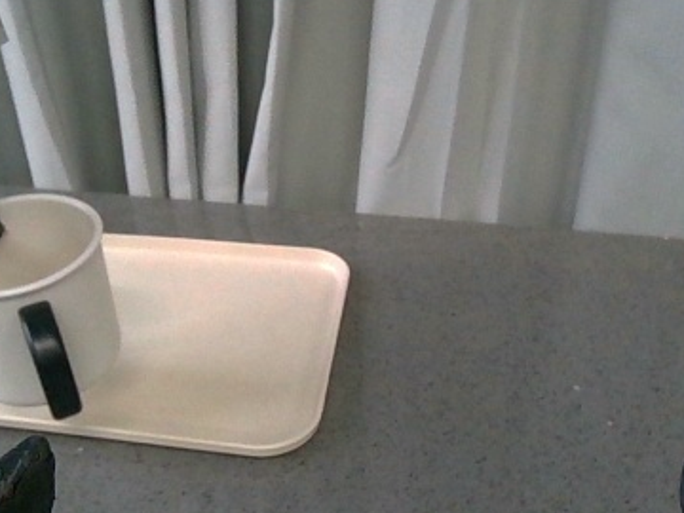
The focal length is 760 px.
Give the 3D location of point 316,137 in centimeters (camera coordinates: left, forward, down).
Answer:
(2.3, 67.0, -10.4)

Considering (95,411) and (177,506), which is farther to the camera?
(95,411)

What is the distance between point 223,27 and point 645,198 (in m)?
0.368

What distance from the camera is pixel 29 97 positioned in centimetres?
67.5

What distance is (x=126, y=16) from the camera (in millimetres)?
621

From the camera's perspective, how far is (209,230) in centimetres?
65.5

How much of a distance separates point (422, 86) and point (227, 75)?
163 mm

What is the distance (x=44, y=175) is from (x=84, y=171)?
38mm

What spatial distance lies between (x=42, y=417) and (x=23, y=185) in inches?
14.92

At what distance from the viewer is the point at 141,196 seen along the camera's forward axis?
0.715 m

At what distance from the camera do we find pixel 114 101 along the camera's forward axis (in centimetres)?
69.0

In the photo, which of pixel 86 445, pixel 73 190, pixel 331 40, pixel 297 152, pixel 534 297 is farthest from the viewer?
pixel 73 190

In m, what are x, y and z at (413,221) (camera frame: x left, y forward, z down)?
(-0.062, 0.679, -0.031)

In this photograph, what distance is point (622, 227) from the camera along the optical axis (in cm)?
65.0

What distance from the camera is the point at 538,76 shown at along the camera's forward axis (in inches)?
23.99

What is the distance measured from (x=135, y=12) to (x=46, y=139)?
160 mm

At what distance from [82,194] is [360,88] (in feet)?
0.943

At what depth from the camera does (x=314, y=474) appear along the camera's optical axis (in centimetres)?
41.1

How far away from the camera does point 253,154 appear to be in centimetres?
67.3

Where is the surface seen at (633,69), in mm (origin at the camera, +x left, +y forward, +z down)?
(-215, 574, -138)

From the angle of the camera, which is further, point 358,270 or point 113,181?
point 113,181

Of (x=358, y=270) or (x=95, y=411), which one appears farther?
(x=358, y=270)

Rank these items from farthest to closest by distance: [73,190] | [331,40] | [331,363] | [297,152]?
1. [73,190]
2. [297,152]
3. [331,40]
4. [331,363]
